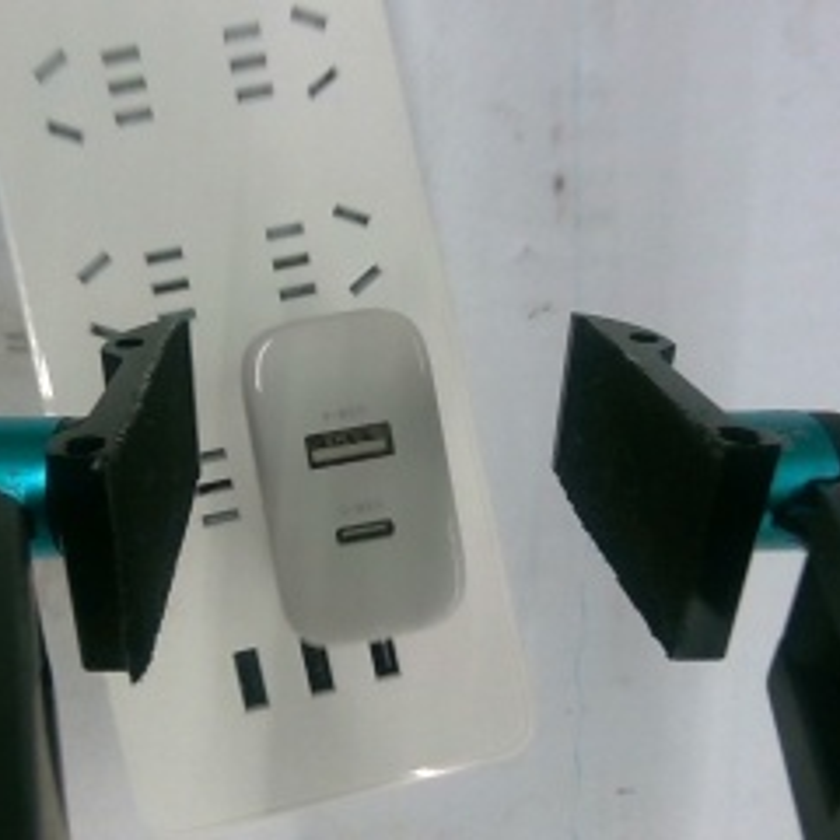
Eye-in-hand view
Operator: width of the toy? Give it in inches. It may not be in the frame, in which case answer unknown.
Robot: unknown
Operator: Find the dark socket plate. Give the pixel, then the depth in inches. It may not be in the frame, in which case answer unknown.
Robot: unknown
Operator: Is there a small white charger in this image? Write 1 for yes and 0 for no.
Robot: 1
